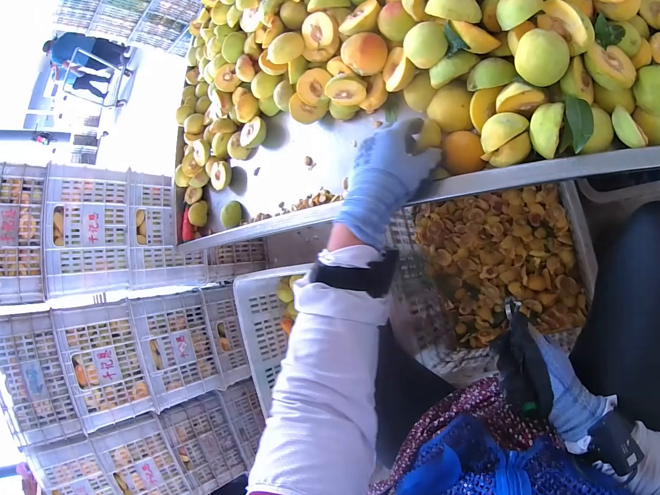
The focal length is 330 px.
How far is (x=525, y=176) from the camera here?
28.0 centimetres

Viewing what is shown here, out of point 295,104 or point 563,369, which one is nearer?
point 563,369

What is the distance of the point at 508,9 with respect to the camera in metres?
0.207

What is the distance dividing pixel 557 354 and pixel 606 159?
21.4 cm

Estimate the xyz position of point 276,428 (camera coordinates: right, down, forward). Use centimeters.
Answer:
(-5.8, 16.1, 26.1)

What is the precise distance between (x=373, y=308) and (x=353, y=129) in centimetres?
29.0

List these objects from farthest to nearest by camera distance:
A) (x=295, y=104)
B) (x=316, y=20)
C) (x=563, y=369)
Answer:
1. (x=295, y=104)
2. (x=316, y=20)
3. (x=563, y=369)

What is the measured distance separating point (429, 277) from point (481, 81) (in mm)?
474

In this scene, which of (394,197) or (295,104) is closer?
(394,197)

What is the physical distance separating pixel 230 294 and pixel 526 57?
43.10 inches

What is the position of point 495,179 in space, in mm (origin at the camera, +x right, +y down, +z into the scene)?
(168, -72, 300)

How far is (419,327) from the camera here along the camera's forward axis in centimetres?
60.6

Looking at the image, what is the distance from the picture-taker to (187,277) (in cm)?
98.4

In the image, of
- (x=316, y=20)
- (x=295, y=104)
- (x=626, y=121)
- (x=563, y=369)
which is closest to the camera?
(x=626, y=121)

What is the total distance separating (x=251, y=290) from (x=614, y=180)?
951 millimetres

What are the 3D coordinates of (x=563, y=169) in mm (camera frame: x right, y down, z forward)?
(227, -81, 255)

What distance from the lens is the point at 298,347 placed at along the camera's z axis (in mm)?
298

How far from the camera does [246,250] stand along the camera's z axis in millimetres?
1164

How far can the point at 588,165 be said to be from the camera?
0.239m

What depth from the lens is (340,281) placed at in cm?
30.0

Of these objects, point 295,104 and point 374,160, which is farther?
point 295,104

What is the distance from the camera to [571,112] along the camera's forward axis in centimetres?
21.8

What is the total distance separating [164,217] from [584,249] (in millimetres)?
1026
